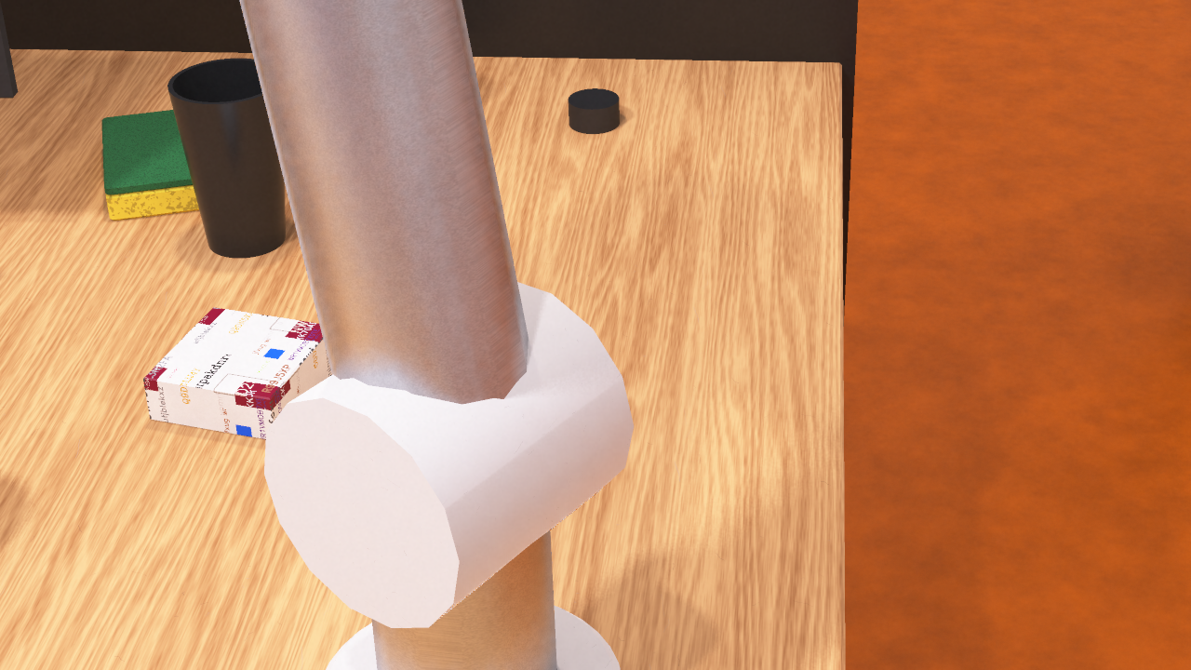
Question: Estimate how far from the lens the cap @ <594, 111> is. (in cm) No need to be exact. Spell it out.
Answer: One hundred thirty-six centimetres.

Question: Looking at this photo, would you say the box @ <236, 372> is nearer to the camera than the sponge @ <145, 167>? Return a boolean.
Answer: True

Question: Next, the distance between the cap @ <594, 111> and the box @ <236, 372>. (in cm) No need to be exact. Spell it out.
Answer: Forty centimetres.

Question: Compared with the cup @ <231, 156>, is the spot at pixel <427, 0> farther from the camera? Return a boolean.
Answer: False

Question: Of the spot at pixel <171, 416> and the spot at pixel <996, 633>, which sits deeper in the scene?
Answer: The spot at pixel <996, 633>.

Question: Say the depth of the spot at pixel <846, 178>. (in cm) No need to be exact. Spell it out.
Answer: One hundred fifty-two centimetres.

